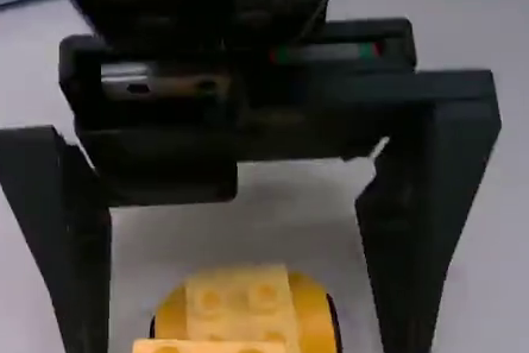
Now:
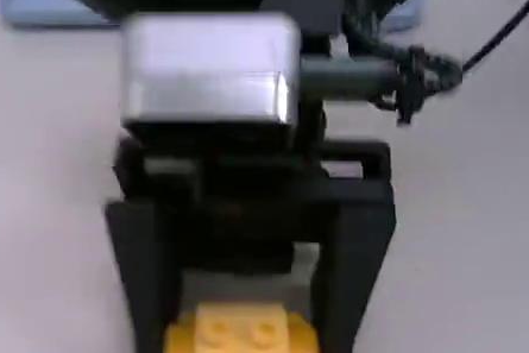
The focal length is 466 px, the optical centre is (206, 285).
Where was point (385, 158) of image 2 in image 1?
moved
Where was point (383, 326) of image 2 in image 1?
hidden
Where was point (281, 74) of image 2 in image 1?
out of view
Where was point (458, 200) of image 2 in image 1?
hidden
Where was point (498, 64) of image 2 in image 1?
out of view
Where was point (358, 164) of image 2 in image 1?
moved
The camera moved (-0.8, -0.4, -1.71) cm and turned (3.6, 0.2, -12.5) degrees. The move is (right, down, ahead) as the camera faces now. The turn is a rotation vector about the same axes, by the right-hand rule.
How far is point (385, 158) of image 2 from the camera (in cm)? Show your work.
Match in image 1: it moved, so can't triangulate
Depth ≈ 16.6 cm
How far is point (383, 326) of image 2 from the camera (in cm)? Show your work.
Match in image 1: hidden, so can't triangulate
Depth ≈ 20.8 cm
